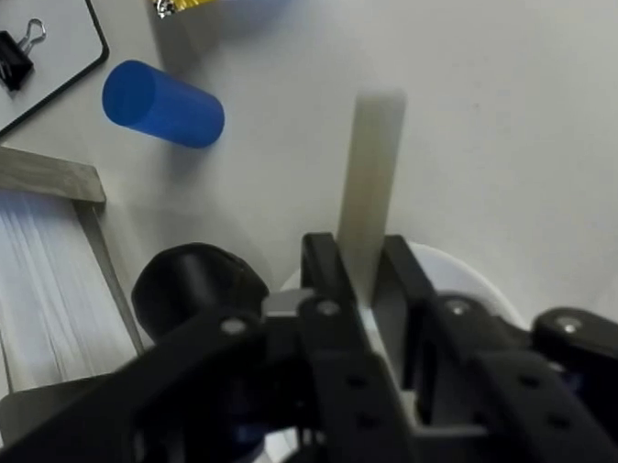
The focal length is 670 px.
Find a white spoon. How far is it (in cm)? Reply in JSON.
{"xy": [369, 181], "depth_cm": 16.1}
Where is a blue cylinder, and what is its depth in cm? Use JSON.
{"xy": [164, 104], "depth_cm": 29.9}
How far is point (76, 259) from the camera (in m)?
0.351
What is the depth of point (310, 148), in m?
0.321
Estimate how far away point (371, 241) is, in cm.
16.4
